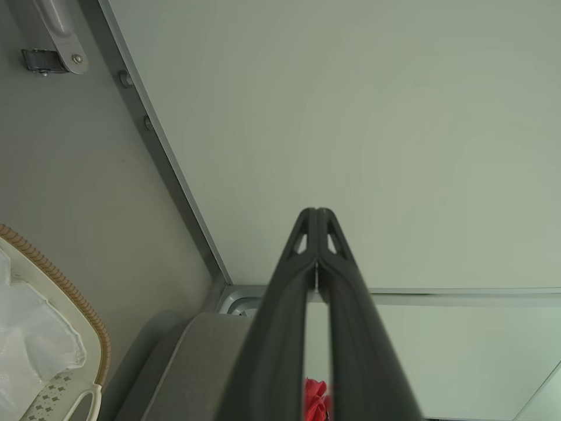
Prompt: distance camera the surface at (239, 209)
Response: Close to 76.4 centimetres.

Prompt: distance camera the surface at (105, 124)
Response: Close to 61.6 centimetres.

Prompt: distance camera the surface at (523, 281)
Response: Close to 72.1 centimetres.

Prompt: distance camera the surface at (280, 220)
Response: Close to 76.0 centimetres.

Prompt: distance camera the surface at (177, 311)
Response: Close to 82.1 centimetres.

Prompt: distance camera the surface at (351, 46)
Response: Close to 47.7 centimetres.

